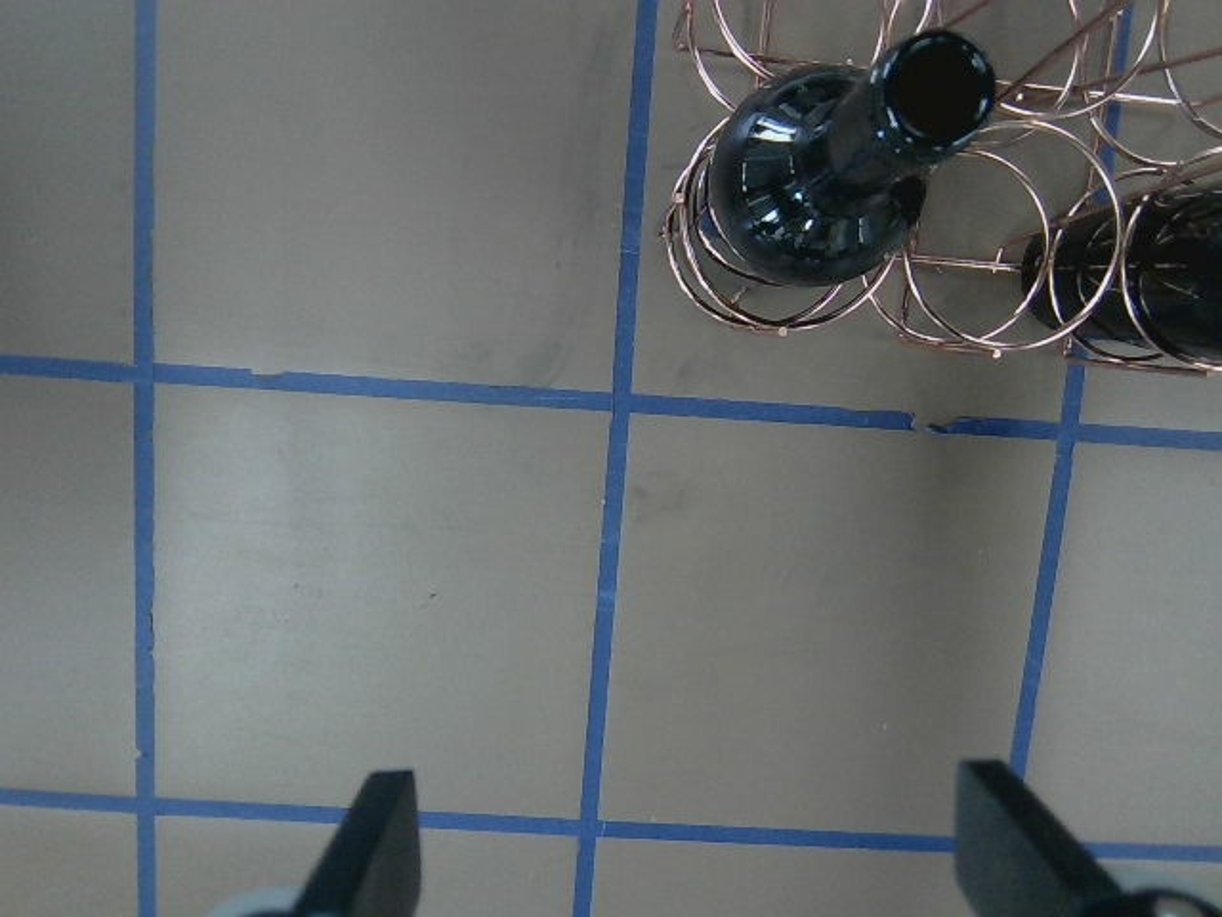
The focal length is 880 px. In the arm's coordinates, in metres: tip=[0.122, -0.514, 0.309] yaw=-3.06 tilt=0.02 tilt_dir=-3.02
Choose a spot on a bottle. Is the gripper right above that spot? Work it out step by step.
Bottle: at (825, 153)
Where the gripper would land: (629, 515)
Offset right in the picture ≈ 0.050 m
Offset up in the picture ≈ 0.134 m
Picture right, in the arm's axes = (cos(yaw), sin(yaw)) = (cos(-3.06), sin(-3.06)) = (-0.997, -0.082)
Picture up, in the arm's axes = (-sin(yaw), cos(yaw)) = (0.082, -0.997)
Move = offset right · picture right + offset up · picture up = 0.050 · (-0.997, -0.082) + 0.134 · (0.082, -0.997) = (-0.039, -0.138) m
Target = tip + move = (0.122, -0.514) + (-0.039, -0.138) = (0.083, -0.652) m
Length of the move = √((-0.039)² + (-0.138)²) = 0.143 m
Lined up (within 0.02 m)? 0.143 ≥ 0.02, so no
